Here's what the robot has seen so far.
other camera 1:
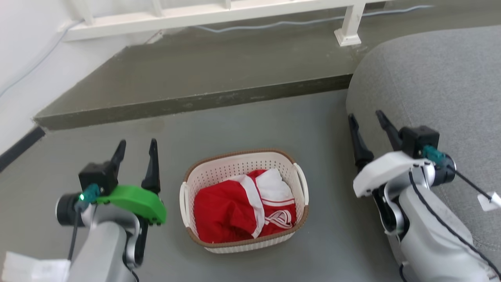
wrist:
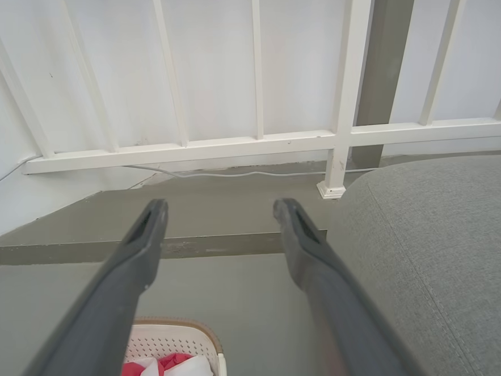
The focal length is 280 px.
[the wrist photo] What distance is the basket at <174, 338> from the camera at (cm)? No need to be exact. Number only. 46
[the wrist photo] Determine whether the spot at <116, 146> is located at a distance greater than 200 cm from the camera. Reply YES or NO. NO
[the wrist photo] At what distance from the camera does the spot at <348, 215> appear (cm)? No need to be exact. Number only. 44
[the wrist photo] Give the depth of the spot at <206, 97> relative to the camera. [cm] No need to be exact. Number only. 75
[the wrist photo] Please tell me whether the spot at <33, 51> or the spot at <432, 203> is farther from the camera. spot at <33, 51>
